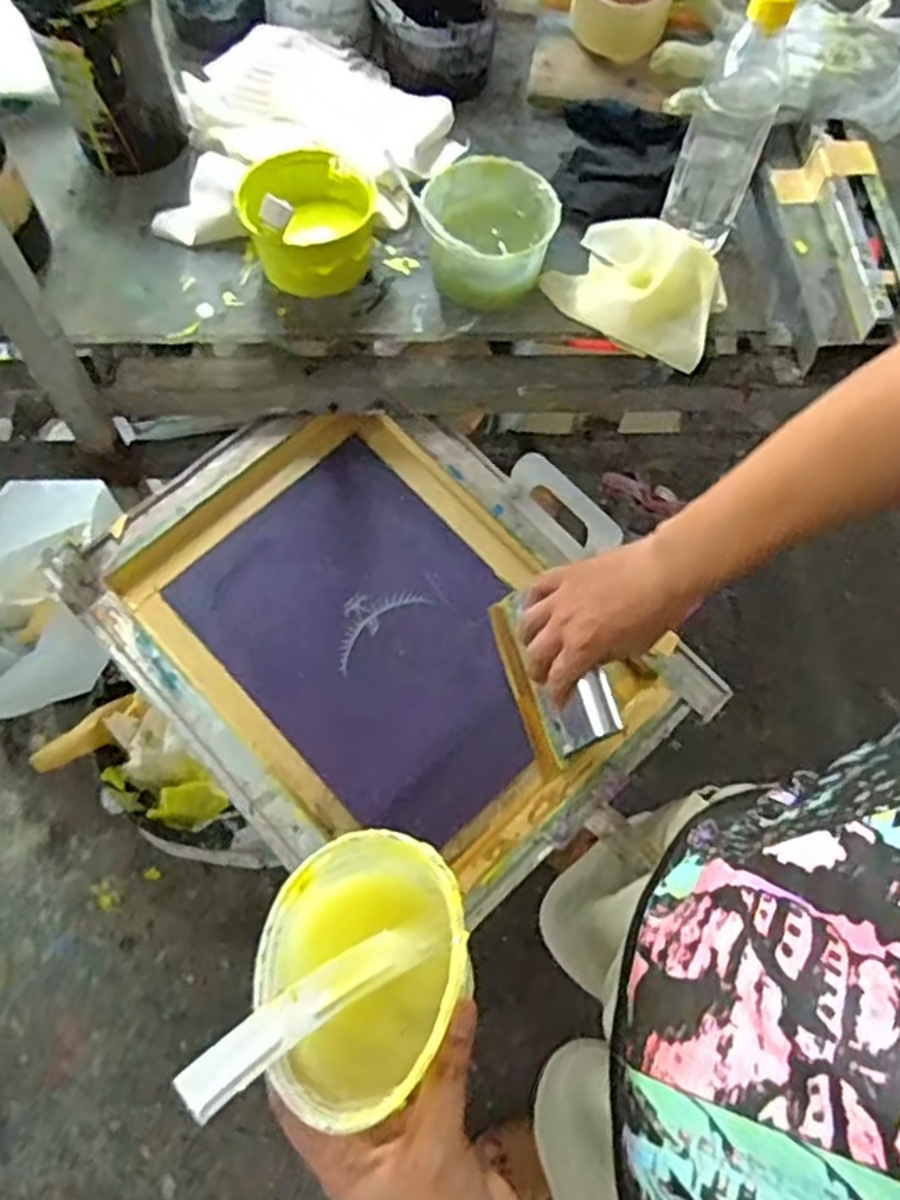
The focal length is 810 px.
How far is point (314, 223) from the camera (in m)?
0.681
